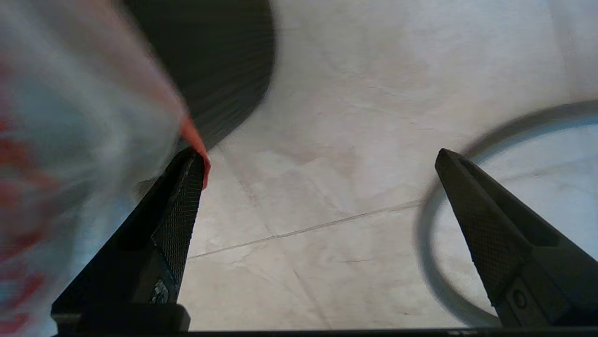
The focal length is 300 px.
Figure out whether the surface at (x=470, y=183) or the surface at (x=265, y=154) is nearer the camera.
=> The surface at (x=470, y=183)
Figure out whether the surface at (x=233, y=282) or the surface at (x=428, y=18) is nearer the camera.
=> The surface at (x=428, y=18)
Figure out whether the surface at (x=442, y=230) or the surface at (x=377, y=274) is nearer the camera.
=> The surface at (x=442, y=230)
Estimate how far the surface at (x=264, y=283) lies from the surface at (x=377, y=274) in the physical scene.
=> Roughly 0.157 m
How far is the surface at (x=264, y=283) from where the picture was taken?
=> Roughly 0.409 m
